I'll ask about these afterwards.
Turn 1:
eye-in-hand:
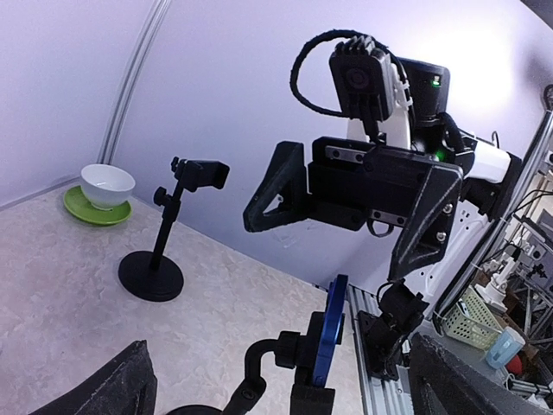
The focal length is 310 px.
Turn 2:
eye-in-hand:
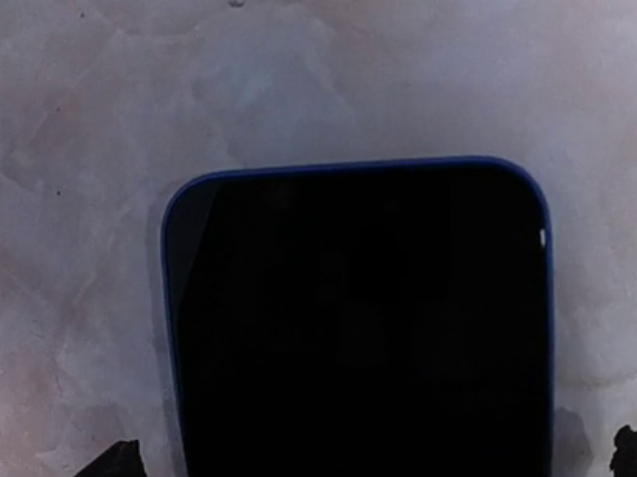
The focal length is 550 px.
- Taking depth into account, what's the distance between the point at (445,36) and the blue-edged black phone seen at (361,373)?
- That's roughly 6.9 cm.
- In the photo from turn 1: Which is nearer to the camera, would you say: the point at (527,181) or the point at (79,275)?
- It's the point at (79,275).
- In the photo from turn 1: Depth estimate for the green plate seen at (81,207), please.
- The green plate seen at (81,207) sits about 52.5 cm away.
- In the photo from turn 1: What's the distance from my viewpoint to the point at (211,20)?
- Roughly 61.6 cm.
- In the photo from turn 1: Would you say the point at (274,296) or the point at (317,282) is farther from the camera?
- The point at (317,282) is farther.
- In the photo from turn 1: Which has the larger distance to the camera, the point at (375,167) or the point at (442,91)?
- It would be the point at (442,91).
